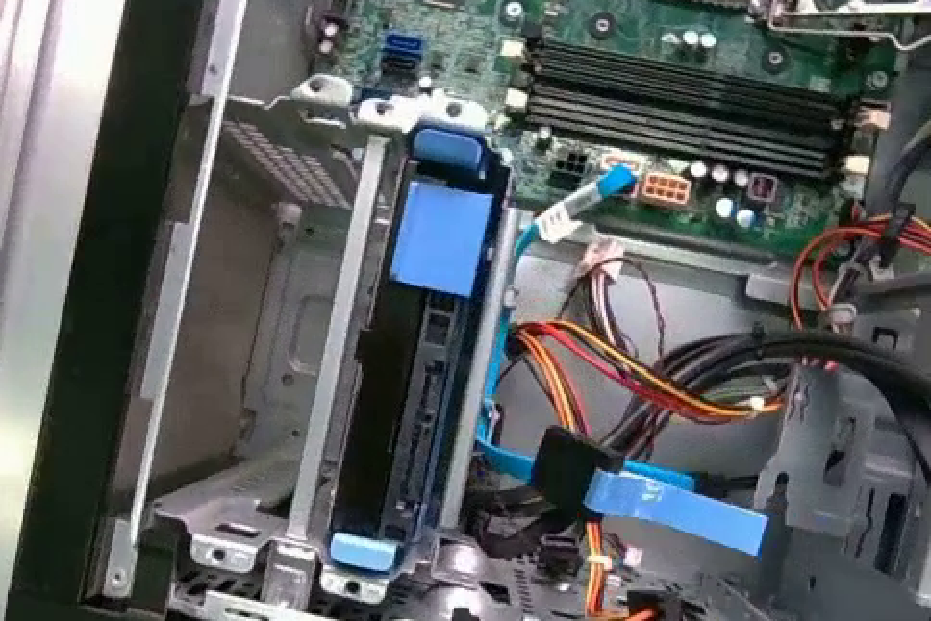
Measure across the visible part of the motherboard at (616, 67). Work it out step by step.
Actual span ≈ 25.0 cm
Edges: (316, 47), (890, 87)
Apparent span = sqrt((890 - 316)^2 + (87 - 47)^2) = 575 px
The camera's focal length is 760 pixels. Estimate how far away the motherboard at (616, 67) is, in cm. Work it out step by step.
Distance from the camera = focal length * actual span / apparent span = 760 * 25.0 / 575 = 33.0 cm
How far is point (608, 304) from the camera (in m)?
0.320
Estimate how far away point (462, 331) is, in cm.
20.4
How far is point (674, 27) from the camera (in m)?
0.333
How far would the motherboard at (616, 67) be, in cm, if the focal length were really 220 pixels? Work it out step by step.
Distance from the camera = focal length * actual span / apparent span = 220 * 25.0 / 575 = 9.6 cm
